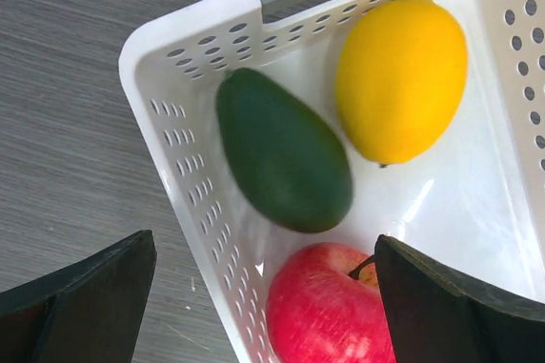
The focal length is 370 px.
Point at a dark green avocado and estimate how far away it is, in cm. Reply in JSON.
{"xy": [284, 153], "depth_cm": 19.0}
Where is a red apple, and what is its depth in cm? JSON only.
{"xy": [333, 315], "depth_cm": 18.0}
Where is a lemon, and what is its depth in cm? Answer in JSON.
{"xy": [401, 77], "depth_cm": 18.0}
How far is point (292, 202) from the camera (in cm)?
19.9
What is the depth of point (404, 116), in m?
0.184
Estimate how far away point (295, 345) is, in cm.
18.7
